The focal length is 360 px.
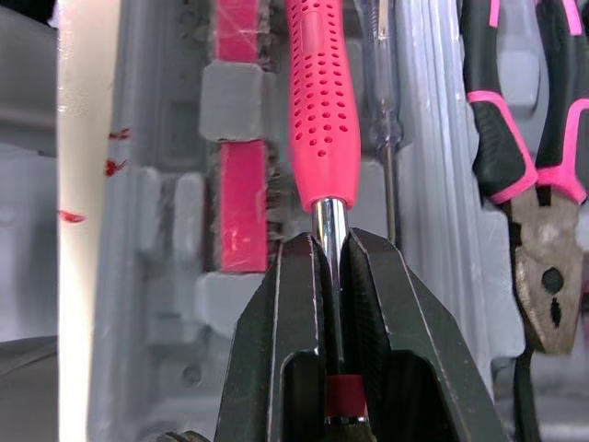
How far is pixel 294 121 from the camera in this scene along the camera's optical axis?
0.372 feet

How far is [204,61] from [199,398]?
0.124 metres

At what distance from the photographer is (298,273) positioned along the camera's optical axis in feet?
0.238

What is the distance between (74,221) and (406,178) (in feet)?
0.428

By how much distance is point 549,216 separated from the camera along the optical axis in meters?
0.136

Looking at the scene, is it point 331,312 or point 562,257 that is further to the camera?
point 562,257

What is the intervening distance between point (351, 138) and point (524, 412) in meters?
0.112

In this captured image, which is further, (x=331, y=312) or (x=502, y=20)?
(x=502, y=20)

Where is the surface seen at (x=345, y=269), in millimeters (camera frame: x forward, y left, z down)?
(86, -12, 11)

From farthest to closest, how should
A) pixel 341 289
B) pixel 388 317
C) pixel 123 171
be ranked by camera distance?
1. pixel 123 171
2. pixel 341 289
3. pixel 388 317

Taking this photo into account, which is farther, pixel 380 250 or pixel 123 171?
pixel 123 171

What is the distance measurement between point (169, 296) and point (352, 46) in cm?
12.2

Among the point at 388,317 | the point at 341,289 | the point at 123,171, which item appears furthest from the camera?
the point at 123,171

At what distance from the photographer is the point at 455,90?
0.454ft

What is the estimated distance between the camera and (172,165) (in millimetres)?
134

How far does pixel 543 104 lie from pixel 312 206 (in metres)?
0.111

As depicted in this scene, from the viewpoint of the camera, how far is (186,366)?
125 mm

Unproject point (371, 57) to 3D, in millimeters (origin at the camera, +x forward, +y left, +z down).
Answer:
(146, -30, -67)

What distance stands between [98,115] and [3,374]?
0.593 ft

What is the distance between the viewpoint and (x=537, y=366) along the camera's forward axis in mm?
131

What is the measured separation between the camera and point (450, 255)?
131 mm

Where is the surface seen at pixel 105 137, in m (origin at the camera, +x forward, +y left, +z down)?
(0.144, 0.077, -0.034)

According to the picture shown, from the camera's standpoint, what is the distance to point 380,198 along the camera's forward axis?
0.445 feet
